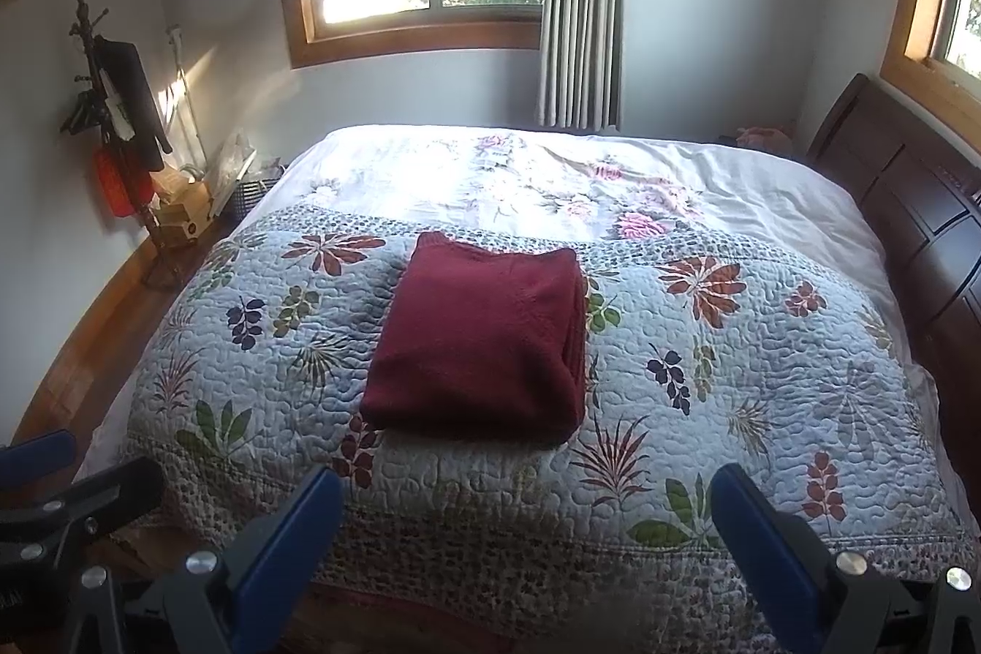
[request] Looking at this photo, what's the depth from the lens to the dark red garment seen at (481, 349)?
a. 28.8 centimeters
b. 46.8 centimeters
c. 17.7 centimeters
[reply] b
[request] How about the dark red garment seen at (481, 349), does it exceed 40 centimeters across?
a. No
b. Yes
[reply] a
